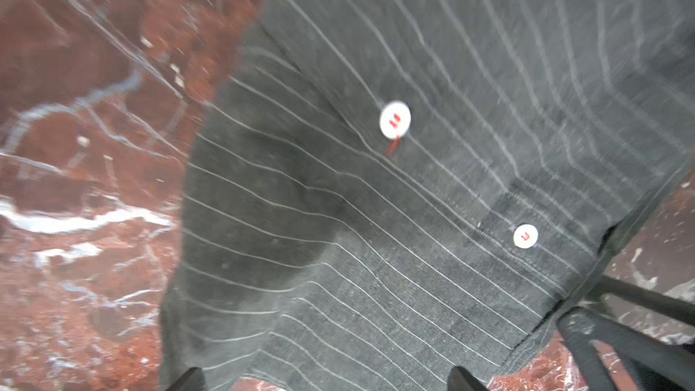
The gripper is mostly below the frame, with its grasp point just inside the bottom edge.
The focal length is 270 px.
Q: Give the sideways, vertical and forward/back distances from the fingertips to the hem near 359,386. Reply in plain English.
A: 2.3 cm right, 7.6 cm down and 5.3 cm forward to reach the hem near 359,386.
